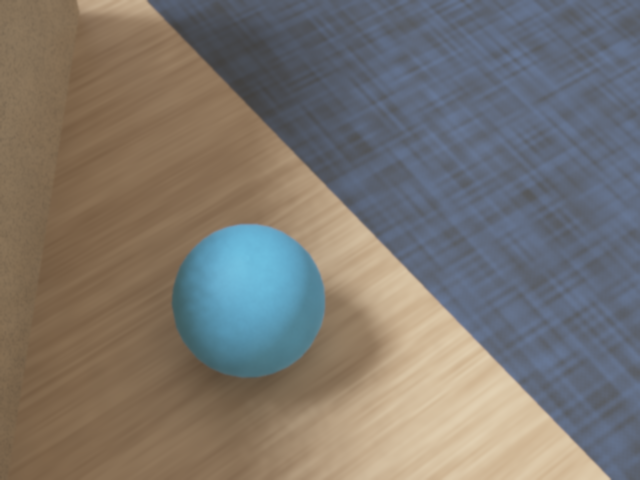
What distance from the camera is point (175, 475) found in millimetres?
396

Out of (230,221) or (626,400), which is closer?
(626,400)

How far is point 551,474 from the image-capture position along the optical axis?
398 mm

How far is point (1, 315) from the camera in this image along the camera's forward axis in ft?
1.27

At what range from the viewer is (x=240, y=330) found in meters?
0.38

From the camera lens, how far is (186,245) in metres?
0.45

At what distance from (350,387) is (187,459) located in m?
0.07

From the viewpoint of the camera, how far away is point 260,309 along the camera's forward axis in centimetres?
37.8

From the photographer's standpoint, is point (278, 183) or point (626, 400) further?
point (278, 183)

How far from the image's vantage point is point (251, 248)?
0.39 meters

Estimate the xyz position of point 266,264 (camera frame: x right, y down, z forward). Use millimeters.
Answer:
(-19, 9, 382)

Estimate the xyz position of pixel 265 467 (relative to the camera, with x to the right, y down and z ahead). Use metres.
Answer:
(-0.020, 0.083, 0.399)

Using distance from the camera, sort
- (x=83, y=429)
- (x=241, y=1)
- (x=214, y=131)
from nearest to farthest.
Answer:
(x=83, y=429)
(x=214, y=131)
(x=241, y=1)

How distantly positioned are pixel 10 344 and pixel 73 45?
17.5 cm

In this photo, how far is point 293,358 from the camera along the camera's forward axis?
0.40m

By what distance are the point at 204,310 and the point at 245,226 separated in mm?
37

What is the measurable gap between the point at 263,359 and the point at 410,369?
0.216 feet

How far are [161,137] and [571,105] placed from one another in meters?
0.19

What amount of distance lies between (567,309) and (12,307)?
216 mm

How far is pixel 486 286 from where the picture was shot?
17.53 inches

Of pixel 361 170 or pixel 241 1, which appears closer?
pixel 361 170

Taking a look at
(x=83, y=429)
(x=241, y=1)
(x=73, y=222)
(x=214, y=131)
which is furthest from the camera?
(x=241, y=1)

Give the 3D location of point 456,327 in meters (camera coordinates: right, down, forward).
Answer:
(0.054, 0.035, 0.433)
